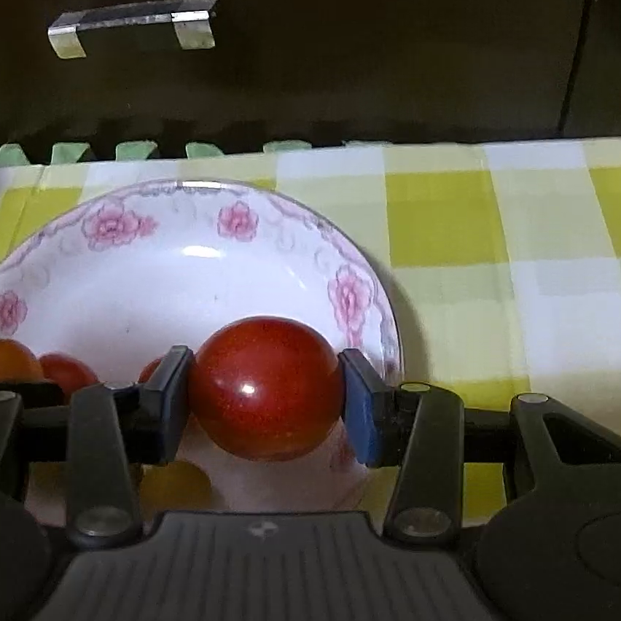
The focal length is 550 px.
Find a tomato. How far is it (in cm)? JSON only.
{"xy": [267, 377], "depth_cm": 12.0}
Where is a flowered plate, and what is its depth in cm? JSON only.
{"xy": [149, 266], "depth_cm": 24.3}
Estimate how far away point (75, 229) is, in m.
0.240
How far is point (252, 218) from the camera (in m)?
0.234
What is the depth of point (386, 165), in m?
0.271
